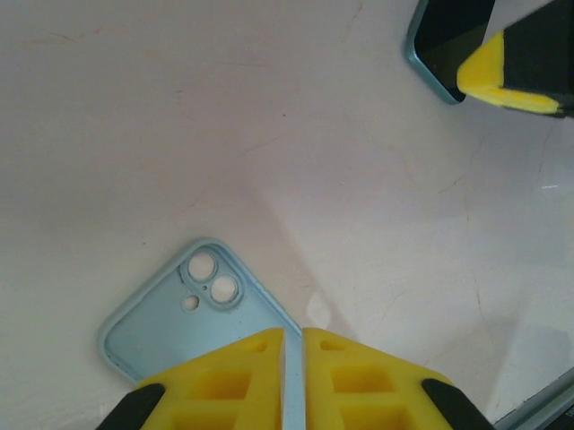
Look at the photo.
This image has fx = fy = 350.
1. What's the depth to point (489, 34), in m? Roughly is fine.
0.32 m
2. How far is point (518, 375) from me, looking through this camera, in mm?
345 mm
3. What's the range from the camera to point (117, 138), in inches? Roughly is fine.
6 in
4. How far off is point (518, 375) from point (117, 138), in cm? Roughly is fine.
41 cm
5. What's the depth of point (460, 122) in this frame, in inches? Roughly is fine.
12 in
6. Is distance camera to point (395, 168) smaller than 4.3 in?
No
